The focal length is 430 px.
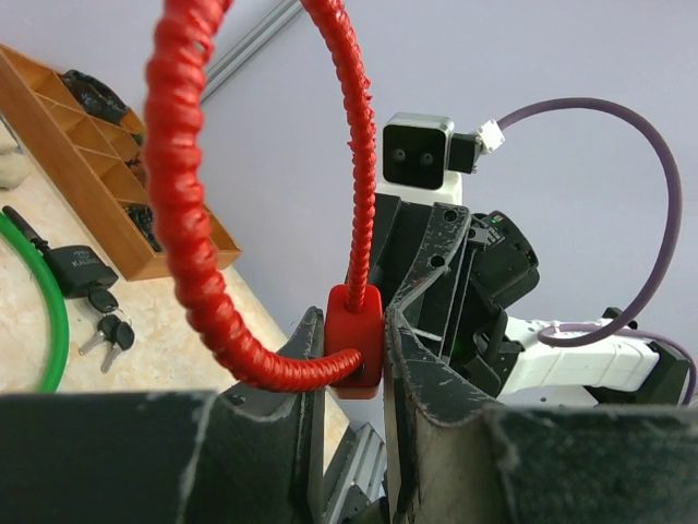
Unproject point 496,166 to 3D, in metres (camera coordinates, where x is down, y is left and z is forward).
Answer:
(-0.176, -0.259, 0.776)

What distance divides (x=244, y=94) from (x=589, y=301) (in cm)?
76.9

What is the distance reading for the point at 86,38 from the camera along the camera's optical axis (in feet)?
2.053

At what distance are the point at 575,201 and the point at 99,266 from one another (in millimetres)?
738

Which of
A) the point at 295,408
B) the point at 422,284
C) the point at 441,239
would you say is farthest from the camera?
the point at 441,239

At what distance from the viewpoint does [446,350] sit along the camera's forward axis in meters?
0.251

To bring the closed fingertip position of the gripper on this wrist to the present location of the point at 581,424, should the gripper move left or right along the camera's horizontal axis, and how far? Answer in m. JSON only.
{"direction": "right", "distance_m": 0.017}

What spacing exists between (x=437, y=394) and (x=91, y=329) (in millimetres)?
433

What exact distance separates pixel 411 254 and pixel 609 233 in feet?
2.124

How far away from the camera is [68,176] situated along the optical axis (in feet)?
1.681

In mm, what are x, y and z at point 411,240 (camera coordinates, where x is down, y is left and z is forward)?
(-13, -34, 254)

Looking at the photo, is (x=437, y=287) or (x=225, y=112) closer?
(x=437, y=287)

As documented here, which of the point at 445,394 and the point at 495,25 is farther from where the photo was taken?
the point at 495,25

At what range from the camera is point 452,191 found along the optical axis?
0.279 metres

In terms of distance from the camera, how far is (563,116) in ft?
2.477

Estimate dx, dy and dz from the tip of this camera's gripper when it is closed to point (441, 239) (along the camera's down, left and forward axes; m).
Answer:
(-0.032, -0.047, 0.087)

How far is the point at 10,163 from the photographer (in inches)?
16.68

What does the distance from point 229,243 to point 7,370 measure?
0.450 meters

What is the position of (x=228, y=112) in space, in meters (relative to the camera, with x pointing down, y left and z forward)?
(-0.306, 0.258, 0.868)

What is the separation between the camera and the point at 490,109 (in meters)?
0.779

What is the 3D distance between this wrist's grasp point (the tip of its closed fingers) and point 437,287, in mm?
104

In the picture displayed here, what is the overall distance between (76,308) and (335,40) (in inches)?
17.28

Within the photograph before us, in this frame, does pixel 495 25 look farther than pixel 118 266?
Yes

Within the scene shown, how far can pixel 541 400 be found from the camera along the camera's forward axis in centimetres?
52.6

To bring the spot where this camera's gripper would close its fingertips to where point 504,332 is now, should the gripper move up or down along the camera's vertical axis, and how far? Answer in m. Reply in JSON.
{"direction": "down", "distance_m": 0.039}

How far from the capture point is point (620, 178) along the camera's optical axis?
2.428ft

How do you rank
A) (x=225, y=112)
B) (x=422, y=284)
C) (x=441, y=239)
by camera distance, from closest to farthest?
(x=422, y=284), (x=441, y=239), (x=225, y=112)
